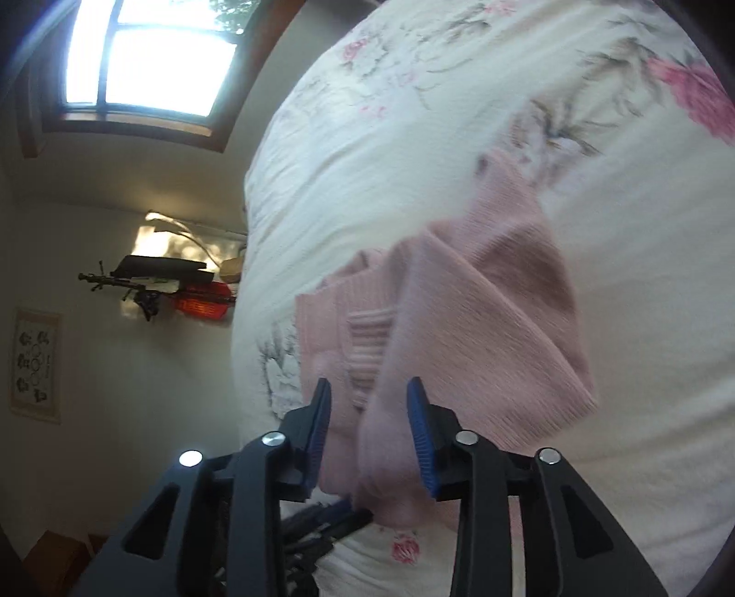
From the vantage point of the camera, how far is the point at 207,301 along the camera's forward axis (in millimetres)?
1908

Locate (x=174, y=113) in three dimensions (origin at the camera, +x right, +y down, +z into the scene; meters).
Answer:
(-1.305, -1.311, 1.181)

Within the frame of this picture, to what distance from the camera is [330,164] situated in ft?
1.449

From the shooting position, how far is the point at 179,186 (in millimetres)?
1720

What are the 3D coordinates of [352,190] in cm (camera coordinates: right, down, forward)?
(-2.5, -17.1, 38.0)

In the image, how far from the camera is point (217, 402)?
194.0 cm

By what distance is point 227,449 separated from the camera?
1913 millimetres

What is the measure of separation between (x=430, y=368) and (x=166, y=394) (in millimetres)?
2301

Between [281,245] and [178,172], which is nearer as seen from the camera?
[281,245]

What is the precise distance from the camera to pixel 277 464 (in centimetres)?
7.3

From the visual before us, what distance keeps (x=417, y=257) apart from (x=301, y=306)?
239 mm

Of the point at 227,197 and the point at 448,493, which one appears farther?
the point at 227,197

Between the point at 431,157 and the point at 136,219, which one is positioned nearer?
the point at 431,157

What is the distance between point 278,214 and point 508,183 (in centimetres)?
54.9

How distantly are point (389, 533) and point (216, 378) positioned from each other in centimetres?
213.8

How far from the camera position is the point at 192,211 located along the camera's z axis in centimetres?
201.9

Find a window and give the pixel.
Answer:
(147, 55)

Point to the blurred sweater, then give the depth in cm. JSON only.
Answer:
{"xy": [483, 322], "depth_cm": 14.6}

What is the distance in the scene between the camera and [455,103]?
25.0 cm

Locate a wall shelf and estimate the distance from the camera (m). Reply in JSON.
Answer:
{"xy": [161, 271], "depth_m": 1.521}
